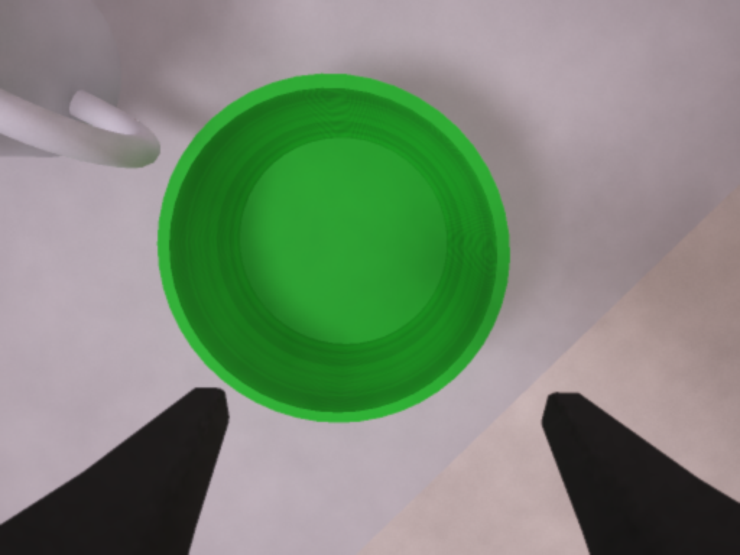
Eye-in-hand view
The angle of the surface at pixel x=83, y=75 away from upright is 1 degree.
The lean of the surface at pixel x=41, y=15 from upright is 1 degree.
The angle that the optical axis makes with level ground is 77 degrees.
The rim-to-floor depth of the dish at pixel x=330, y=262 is 36 millimetres.
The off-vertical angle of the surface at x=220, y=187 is 21 degrees.
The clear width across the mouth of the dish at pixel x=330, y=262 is 111 millimetres.
